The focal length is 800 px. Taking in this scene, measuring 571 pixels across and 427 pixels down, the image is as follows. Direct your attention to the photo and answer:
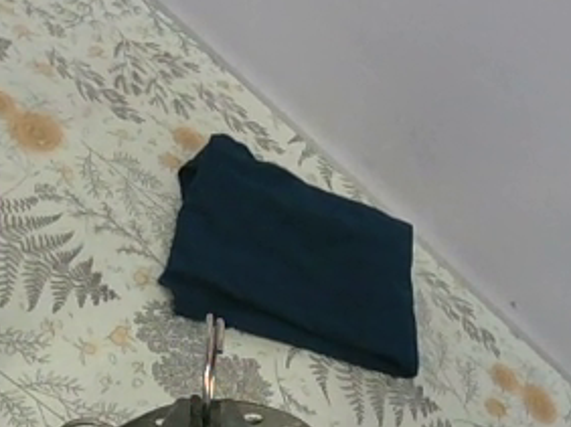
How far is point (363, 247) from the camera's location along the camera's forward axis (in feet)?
2.280

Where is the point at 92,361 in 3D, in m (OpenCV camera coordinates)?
(-0.134, 0.102, 0.535)

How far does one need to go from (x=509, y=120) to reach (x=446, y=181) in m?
0.086

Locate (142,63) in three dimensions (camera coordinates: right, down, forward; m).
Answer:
(-0.135, -0.140, 0.757)

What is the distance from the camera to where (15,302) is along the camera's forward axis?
535 mm

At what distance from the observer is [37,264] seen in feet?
1.847

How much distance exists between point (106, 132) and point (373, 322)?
27.7cm

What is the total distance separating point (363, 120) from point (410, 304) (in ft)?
0.649

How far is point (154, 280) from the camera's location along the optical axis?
0.605m

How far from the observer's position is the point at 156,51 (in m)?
0.778

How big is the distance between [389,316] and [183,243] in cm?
18.7

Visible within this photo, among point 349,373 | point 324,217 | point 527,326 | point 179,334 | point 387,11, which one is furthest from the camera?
point 527,326

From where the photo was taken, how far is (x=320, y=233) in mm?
679

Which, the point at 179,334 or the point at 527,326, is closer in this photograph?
the point at 179,334

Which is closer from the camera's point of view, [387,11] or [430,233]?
[387,11]

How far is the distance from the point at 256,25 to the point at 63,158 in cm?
26.5

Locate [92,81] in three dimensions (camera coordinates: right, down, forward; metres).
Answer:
(-0.172, -0.116, 0.709)

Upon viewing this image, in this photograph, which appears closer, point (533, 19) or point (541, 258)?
point (533, 19)

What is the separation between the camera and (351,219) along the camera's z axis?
0.703 meters

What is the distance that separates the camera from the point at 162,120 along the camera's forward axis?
72.3 centimetres

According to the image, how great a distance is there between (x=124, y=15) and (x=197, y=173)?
0.225m

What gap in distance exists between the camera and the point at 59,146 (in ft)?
2.112

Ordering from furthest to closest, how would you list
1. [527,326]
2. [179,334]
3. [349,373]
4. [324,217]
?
1. [527,326]
2. [324,217]
3. [349,373]
4. [179,334]
